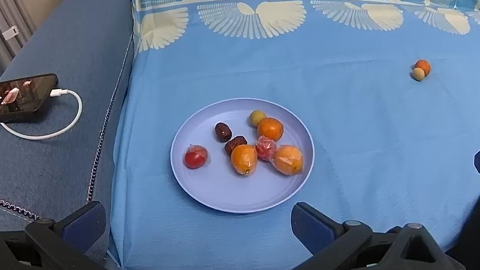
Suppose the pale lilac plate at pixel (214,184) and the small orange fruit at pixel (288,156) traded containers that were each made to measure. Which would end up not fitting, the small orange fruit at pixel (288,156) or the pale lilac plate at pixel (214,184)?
the pale lilac plate
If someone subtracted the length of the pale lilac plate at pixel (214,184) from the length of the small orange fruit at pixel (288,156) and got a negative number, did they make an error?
no
